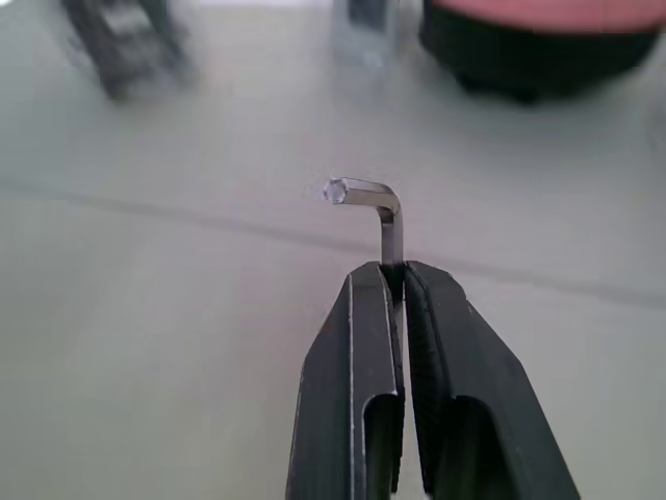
1. Tell me whether the spot at pixel (94, 84) is closer to the camera than the loose hex key located at (386, 198). (Y/N)
N
2. Tell me whether the spot at pixel (130, 98) is closer to the camera than the spot at pixel (354, 274). (Y/N)
N
3. Tell me whether the spot at pixel (307, 409) is closer to the camera than the spot at pixel (361, 64). (Y/N)
Y
4. Tell me whether the spot at pixel (450, 348) is closer to the camera than the spot at pixel (382, 68). (Y/N)
Y
